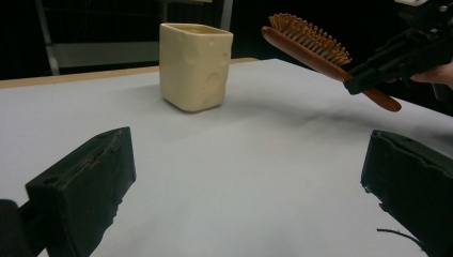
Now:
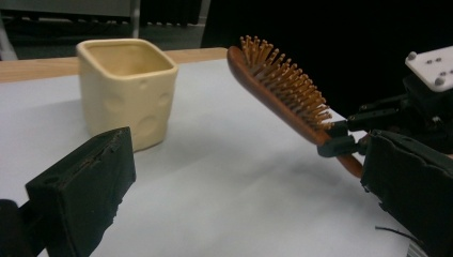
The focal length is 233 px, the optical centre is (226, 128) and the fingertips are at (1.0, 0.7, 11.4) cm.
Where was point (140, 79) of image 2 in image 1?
[210, 37]
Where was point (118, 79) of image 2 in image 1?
[195, 35]
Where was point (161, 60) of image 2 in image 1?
[219, 33]
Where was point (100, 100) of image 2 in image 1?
[180, 57]
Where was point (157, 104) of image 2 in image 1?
[220, 62]
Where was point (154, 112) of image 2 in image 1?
[218, 70]
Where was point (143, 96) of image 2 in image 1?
[211, 53]
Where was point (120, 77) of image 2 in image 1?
[196, 34]
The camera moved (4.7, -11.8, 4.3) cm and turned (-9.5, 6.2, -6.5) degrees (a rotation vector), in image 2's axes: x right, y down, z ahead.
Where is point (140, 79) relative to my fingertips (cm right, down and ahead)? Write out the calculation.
Same point in image 1: (210, 37)
Lens distortion: small
Without the rotation = (210, 37) rotated by (9.5, -6.2, 6.5) degrees = (196, -15)
Shift in y = -15 - 79 = -94 px
Pixels from centre = -15 - 128 = -143 px
Depth = (focal length * move down - pixels from centre * move ahead) / shift = (233 * (-11.8) - (-143) * 4.3) / (-94) = (-2749.4 - (-614.9)) / (-94) = -2134.5 / (-94) = 22.7 cm
Right of the camera = (x - centre x) * depth / focal length = (140 - 226) * 22.7 / 233 = -8.4 cm
Down from the camera = (y - centre y) * depth / focal length = (79 - 128) * 22.7 / 233 = -4.8 cm
From the fingertips = (right, down, depth) - fingertips = (-8.4, -4.8, 22.7) - (1.0, 0.7, 11.4) = (-9.4, -5.5, 11.3) cm
Between the fingers? no
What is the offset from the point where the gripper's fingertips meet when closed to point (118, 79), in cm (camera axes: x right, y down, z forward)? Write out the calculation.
Same point in image 1: (195, 35)
Lens distortion: small
Without the rotation = (195, 35) rotated by (9.5, -6.2, 6.5) degrees = (179, -21)
Shift in y = -21 - 79 = -100 px
Pixels from centre = -21 - 128 = -149 px
Depth = (focal length * move down - pixels from centre * move ahead) / shift = (233 * (-11.8) - (-149) * 4.3) / (-100) = (-2749.4 - (-640.7)) / (-100) = -2108.7 / (-100) = 21.1 cm
Right of the camera = (x - centre x) * depth / focal length = (118 - 226) * 21.1 / 233 = -9.8 cm
Down from the camera = (y - centre y) * depth / focal length = (79 - 128) * 21.1 / 233 = -4.4 cm
From the fingertips = (right, down, depth) - fingertips = (-9.8, -4.4, 21.1) - (1.0, 0.7, 11.4) = (-10.8, -5.1, 9.7) cm
Between the fingers? no
